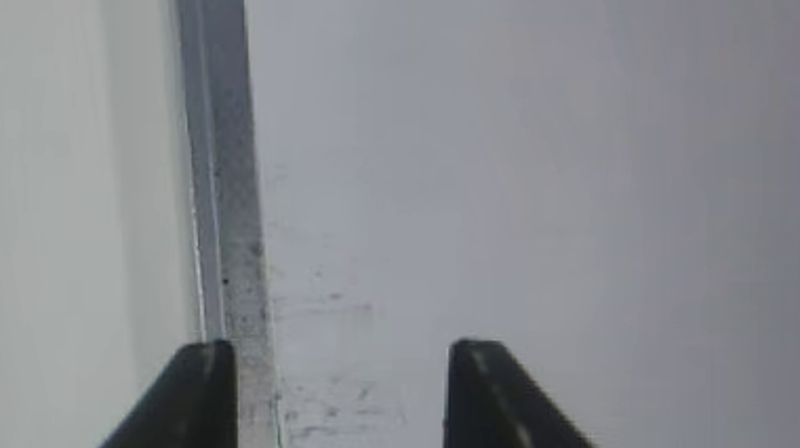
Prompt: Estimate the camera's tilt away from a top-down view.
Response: 18°.

